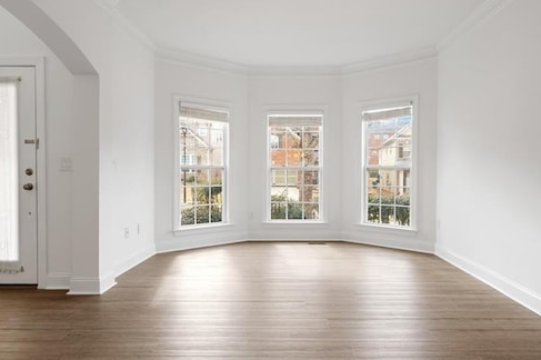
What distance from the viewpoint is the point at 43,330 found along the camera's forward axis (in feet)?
10.4

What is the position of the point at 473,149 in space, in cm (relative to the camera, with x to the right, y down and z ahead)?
(222, -33, 441)

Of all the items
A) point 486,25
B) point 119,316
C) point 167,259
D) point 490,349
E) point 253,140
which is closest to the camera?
point 490,349

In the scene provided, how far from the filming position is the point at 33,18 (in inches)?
132

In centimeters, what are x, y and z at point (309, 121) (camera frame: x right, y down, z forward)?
(63, -94, 667)

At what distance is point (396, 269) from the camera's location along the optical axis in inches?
187

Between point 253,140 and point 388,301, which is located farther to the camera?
point 253,140

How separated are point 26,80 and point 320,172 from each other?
13.5 feet

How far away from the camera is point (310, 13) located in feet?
14.2

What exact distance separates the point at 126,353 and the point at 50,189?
2.14 metres

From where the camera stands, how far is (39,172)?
4.19 metres

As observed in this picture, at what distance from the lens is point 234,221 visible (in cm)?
658

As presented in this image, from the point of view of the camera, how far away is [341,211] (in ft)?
21.8

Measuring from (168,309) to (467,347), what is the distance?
7.59ft

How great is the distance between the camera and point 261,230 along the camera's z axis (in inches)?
264

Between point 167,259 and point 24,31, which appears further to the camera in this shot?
point 167,259

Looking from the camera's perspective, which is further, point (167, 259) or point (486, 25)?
point (167, 259)

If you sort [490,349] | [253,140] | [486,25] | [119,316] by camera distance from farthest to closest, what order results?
[253,140], [486,25], [119,316], [490,349]

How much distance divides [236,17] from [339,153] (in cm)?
288

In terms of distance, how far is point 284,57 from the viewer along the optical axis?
19.8 feet

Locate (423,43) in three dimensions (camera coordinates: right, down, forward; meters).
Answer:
(2.02, -1.79, 5.34)

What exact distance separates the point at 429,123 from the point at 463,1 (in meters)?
1.90

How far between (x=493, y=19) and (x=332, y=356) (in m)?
3.52
